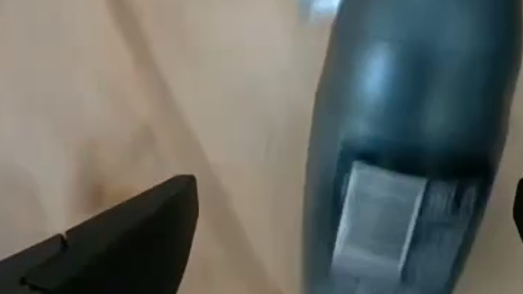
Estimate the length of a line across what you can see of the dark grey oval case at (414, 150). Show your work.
Real span ≈ 4.2 cm
Edges: (312, 131), (497, 166)
Apparent span = sqrt((497 - 312)^2 + (166 - 131)^2) = 188 px
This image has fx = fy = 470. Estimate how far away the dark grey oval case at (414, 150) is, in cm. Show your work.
Depth = focal length * real span / apparent span = 470 * 4.2 / 188 = 10.5 cm
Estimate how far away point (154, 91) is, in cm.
13.5
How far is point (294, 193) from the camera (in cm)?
13.3
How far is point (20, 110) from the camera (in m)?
0.134
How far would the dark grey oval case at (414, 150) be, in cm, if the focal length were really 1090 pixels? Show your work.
Depth = focal length * real span / apparent span = 1090 * 4.2 / 188 = 24.4 cm
